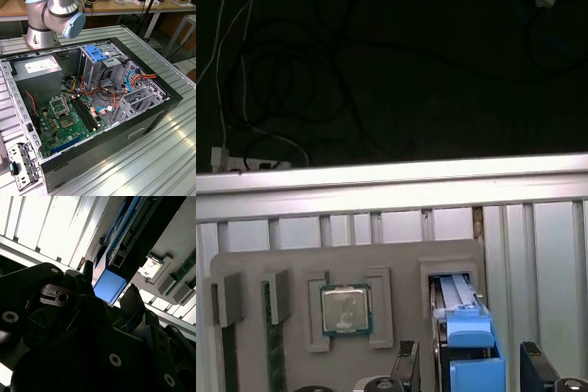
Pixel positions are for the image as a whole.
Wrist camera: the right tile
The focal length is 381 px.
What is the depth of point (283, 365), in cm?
28.3
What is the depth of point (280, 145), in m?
1.11
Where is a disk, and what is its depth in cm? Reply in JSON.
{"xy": [465, 332], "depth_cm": 14.6}
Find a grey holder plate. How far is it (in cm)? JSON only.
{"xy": [255, 263], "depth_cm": 28.4}
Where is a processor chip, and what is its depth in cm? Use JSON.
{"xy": [345, 311], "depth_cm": 27.5}
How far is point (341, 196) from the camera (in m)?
0.29
